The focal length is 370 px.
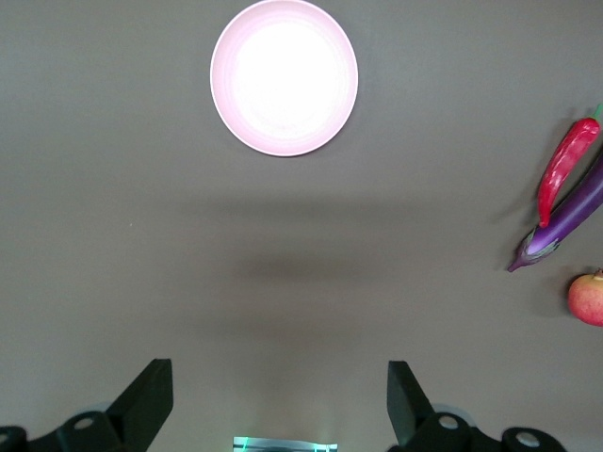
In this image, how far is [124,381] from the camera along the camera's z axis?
650mm

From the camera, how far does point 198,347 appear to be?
24.66 inches

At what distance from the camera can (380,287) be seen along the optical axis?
1.925 feet

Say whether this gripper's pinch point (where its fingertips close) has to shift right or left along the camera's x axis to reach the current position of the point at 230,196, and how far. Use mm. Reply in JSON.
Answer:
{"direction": "left", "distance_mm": 102}

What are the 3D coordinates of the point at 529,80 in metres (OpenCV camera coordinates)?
(0.309, -0.206, 0.497)

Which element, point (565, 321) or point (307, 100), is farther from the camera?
point (565, 321)

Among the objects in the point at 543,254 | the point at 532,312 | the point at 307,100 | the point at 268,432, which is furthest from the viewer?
the point at 268,432

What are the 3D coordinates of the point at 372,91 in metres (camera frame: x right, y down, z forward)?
(0.095, -0.193, 0.507)

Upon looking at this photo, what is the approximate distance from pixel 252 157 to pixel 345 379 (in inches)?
16.10

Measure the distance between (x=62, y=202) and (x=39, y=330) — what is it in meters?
0.241

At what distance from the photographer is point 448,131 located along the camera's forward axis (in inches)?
20.43

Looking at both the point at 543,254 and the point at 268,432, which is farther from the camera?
the point at 268,432

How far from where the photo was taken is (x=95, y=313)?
0.613 metres

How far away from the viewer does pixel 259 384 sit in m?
0.643

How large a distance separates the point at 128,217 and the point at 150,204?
0.139 ft

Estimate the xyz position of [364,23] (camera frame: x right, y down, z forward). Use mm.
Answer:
(80, -276, 483)

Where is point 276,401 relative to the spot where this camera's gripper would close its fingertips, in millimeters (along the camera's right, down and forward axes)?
(-40, 246, 488)

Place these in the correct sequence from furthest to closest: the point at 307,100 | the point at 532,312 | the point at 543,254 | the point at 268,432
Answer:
the point at 268,432 → the point at 532,312 → the point at 543,254 → the point at 307,100

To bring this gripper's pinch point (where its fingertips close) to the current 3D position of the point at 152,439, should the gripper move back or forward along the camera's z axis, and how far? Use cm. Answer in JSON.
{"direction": "back", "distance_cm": 3.4}

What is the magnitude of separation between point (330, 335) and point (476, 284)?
0.250m

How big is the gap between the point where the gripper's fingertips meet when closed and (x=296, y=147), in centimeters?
39.5

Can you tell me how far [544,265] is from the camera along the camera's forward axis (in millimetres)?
571

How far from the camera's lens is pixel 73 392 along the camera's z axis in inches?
25.96

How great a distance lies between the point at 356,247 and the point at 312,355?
0.207 meters

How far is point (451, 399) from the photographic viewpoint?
2.106 feet

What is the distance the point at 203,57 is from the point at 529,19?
43.7 centimetres

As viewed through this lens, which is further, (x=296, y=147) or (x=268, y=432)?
(x=268, y=432)
